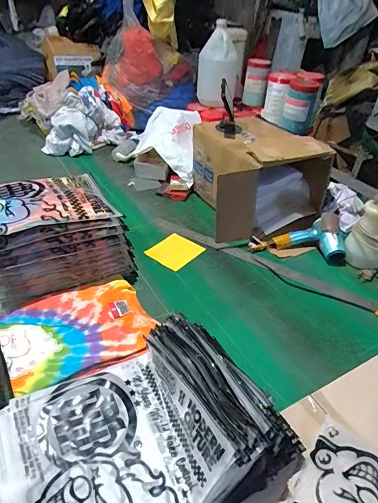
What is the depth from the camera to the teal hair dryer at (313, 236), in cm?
100.3
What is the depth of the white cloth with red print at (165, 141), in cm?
132.2
